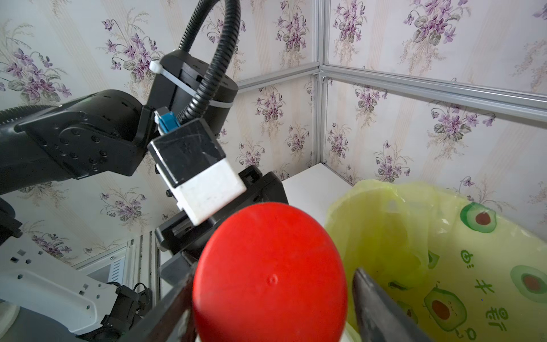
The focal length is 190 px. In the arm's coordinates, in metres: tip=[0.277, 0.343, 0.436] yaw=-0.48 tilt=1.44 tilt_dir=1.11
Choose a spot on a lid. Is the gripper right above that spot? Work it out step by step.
Lid: pixel (269, 278)
Going straight down, the gripper lands at: (276, 279)
Offset right in the picture ≈ 0.000 m
Offset up in the picture ≈ -0.010 m
Picture right, in the arm's axes = (cos(yaw), sin(yaw)) = (cos(-0.48), sin(-0.48)) = (0.887, -0.462)
Picture up, in the arm's axes = (-sin(yaw), cos(yaw)) = (0.462, 0.887)
Move = offset right * picture right + offset up * picture up = 0.000 * (0.887, -0.462) + (-0.010) * (0.462, 0.887) = (-0.005, -0.009) m
Goal = tip + move = (0.277, 0.343) + (-0.005, -0.009) = (0.272, 0.334) m
Distance to move = sqrt((-0.005)^2 + (-0.009)^2) = 0.010 m
Lined up (within 0.02 m)? 0.010 < 0.02, so yes
